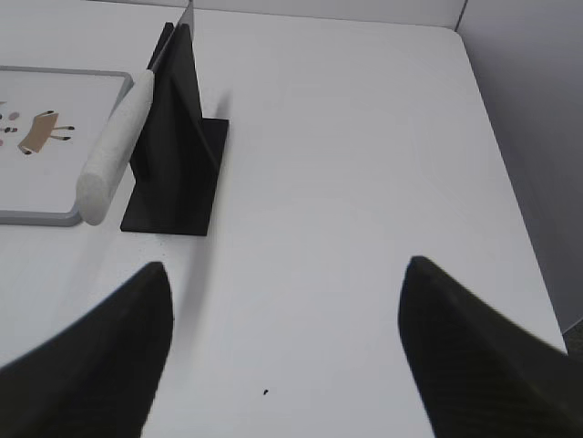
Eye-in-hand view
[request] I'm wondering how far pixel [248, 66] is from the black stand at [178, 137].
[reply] My estimate is 21.6 centimetres.
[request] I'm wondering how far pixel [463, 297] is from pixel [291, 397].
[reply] My estimate is 26.8 centimetres.
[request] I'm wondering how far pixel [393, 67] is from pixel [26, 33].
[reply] My estimate is 48.2 centimetres.
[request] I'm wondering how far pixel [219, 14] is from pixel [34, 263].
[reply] My estimate is 42.9 centimetres.
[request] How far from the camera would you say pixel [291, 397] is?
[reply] The depth is 33.0 centimetres.
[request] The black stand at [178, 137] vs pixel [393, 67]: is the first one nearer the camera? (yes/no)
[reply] Yes.
